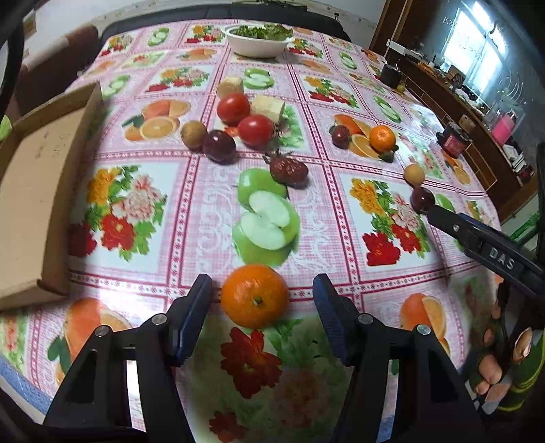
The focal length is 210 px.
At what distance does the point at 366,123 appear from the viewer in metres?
0.255

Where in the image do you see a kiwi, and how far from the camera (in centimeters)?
(193, 134), 16.2 centimeters

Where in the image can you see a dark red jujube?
(289, 169)

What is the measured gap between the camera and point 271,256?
0.140m

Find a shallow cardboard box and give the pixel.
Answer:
(31, 191)

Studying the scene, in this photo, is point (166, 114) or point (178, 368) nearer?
point (178, 368)

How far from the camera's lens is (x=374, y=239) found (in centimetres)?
15.7

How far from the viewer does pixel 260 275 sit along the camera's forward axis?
0.103m

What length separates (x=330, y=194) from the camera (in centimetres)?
17.4

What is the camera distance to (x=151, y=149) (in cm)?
17.3

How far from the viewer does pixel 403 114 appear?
0.308 m

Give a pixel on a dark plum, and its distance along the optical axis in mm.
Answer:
(219, 146), 160 mm

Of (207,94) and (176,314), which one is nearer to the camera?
(176,314)

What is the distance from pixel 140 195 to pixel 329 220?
0.503 ft

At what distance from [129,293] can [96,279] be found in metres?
0.031

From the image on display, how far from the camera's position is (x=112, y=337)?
2.29 inches

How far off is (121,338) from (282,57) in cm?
49.9

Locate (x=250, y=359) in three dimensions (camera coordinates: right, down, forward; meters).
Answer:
(-0.007, 0.077, 0.102)

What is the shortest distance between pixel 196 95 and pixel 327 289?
0.269 m

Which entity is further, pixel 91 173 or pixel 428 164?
pixel 428 164

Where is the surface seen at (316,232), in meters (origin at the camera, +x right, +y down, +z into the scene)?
(0.041, 0.007, 0.154)

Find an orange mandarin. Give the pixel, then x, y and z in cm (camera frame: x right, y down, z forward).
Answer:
(254,295), at (-0.4, 3.5, 9.7)
